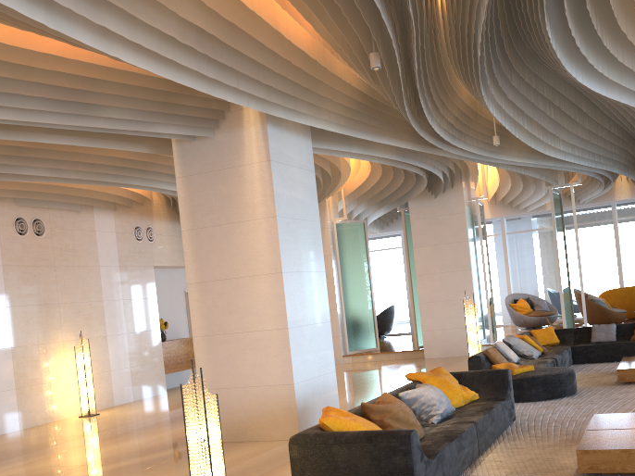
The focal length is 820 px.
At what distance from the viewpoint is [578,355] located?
13692 millimetres

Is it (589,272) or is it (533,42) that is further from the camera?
(589,272)

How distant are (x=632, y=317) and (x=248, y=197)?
14834 mm

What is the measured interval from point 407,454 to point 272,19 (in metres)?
4.00

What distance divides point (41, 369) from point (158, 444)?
4422 millimetres

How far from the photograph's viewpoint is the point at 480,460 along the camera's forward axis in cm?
687

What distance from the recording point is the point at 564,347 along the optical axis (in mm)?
13638

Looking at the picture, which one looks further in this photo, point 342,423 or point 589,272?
point 589,272

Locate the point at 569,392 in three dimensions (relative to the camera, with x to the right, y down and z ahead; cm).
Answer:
(311, 190, 1006)

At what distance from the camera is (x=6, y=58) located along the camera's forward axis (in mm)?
7153

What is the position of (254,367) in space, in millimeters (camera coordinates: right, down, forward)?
(-720, 1465, 9216)

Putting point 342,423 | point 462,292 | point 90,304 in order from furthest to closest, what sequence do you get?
point 462,292 → point 90,304 → point 342,423

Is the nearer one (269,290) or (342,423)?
(342,423)

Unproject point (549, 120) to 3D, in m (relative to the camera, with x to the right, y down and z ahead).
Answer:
(3.44, -1.72, 12.49)

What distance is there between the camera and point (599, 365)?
1328 centimetres

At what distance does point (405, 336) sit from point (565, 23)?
17361 millimetres

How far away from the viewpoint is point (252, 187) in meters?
9.30

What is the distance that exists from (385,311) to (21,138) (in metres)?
17.8

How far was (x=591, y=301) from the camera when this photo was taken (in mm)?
19140

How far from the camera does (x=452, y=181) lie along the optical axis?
58.8 ft

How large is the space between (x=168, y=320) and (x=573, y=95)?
9830 mm

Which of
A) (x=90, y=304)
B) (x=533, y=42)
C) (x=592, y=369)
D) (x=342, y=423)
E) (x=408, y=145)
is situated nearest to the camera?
(x=342, y=423)

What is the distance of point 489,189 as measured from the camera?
77.6 feet
